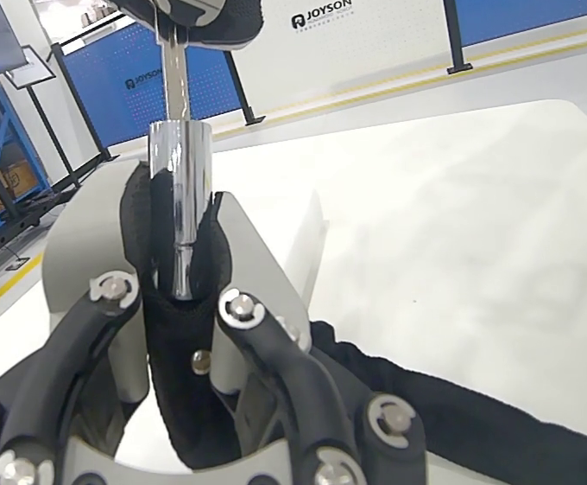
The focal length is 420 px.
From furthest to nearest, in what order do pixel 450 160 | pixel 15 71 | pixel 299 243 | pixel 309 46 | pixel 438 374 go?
1. pixel 309 46
2. pixel 15 71
3. pixel 450 160
4. pixel 299 243
5. pixel 438 374

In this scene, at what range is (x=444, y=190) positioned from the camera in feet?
1.484

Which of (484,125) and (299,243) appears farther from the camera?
(484,125)

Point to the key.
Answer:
(174, 78)

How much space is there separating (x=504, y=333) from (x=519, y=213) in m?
0.142

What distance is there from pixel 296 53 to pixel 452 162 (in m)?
2.882

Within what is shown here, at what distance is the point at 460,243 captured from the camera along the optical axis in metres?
0.373

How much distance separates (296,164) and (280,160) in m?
0.044

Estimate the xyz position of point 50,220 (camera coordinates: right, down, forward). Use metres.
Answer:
(-1.727, -0.144, 2.680)

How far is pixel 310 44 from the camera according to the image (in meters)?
3.019

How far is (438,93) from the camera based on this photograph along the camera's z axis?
2659 mm

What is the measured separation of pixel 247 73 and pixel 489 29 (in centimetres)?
159.8

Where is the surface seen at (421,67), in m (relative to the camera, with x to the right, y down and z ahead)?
(0.877, -1.208, 3.036)

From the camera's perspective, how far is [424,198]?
0.447 metres

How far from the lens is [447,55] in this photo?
2971 mm

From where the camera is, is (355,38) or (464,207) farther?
(355,38)

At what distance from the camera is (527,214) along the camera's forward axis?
389 millimetres

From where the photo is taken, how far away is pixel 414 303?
1.063ft
